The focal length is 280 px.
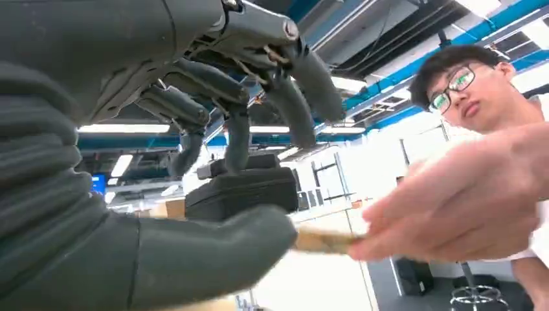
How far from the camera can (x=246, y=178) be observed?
0.619 metres

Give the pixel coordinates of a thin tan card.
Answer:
(324, 241)
